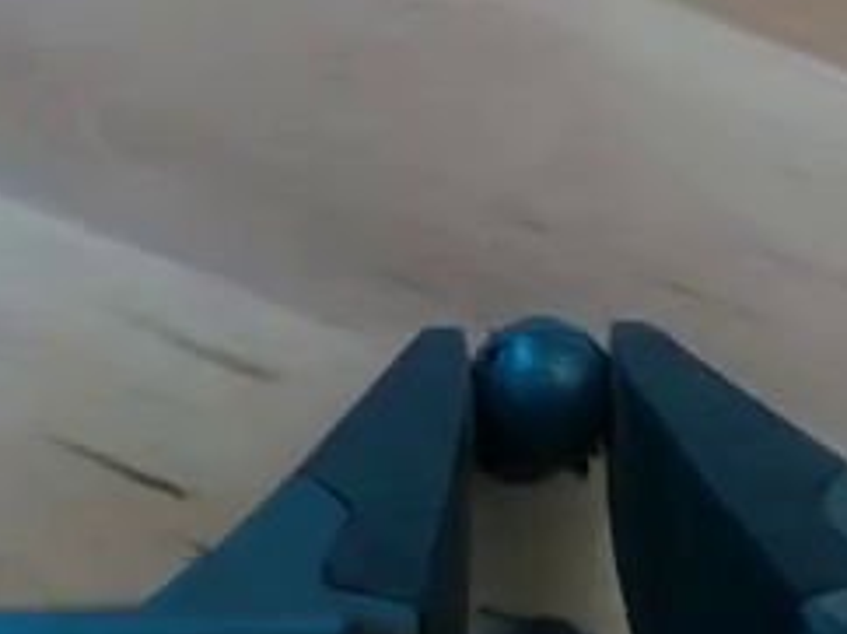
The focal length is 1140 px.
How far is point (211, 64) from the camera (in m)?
0.12
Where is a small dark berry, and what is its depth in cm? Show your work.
Location: (533, 390)
Edge pixels: (540, 320), (540, 478)
Span in pixels = 478 - 320 = 158 px
Real span ~ 1.4 cm
Depth = focal length * real span / span in pixels = 1140 * 1.4 / 158 = 10.1 cm
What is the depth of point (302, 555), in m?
0.06
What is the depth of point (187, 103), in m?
0.12
